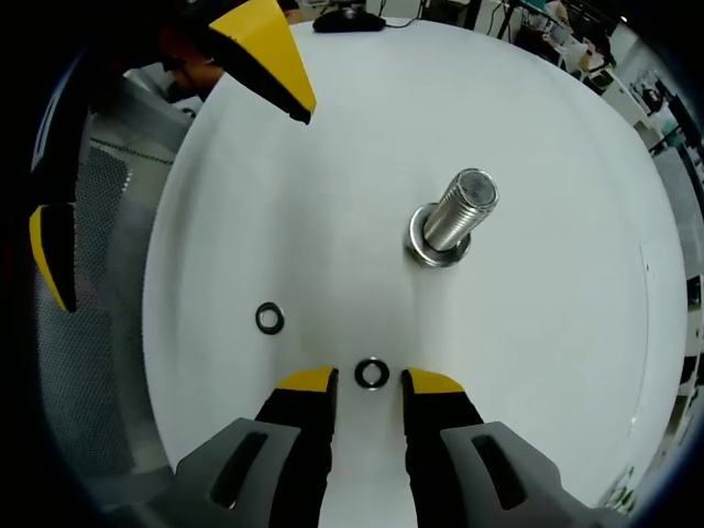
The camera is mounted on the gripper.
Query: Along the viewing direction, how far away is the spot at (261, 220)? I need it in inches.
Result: Close to 5.6in.
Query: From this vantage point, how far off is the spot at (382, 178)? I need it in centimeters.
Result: Depth: 14.7cm.
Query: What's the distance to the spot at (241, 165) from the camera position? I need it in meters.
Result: The depth is 0.154m.
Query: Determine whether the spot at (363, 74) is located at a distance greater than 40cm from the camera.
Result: No
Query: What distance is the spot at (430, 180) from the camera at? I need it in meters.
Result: About 0.146m from the camera.
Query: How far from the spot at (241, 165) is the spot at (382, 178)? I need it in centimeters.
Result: That's roughly 11.1cm.
